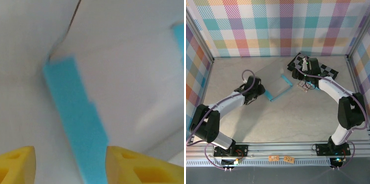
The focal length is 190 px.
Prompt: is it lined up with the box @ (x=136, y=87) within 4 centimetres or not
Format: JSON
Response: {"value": false}

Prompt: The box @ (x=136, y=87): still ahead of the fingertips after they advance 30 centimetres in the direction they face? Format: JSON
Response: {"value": false}

